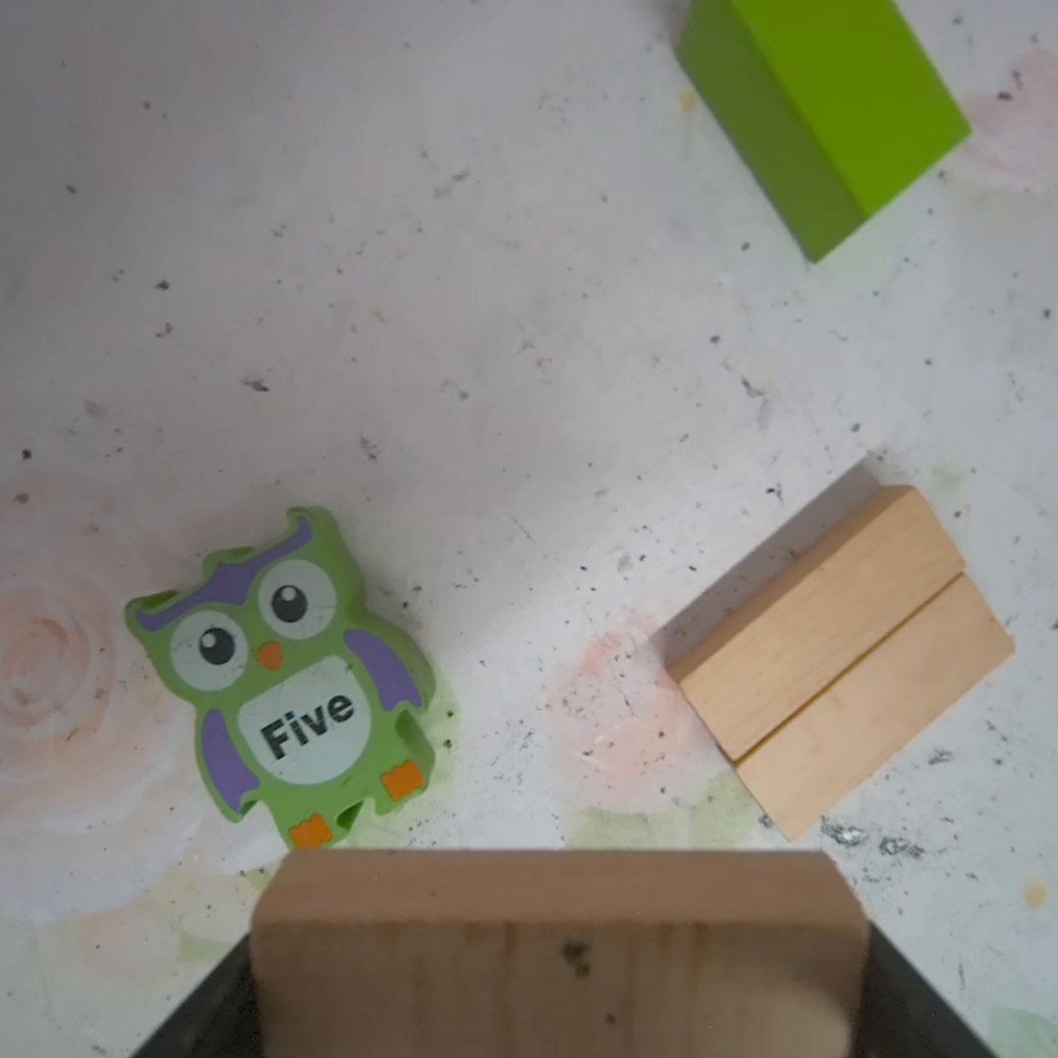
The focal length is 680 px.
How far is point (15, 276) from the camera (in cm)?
16.4
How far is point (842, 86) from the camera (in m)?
0.144
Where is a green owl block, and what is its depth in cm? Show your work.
Pixel: (306, 682)
Edges: (219, 552), (362, 805)
Size in pixels = √((362 - 219)² + (805 - 552)²) = 291 px
True size ≈ 6.4 cm
Depth = focal length · true size / size in pixels = 680 · 6.4 / 291 = 15.0 cm
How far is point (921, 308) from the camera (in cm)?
17.8
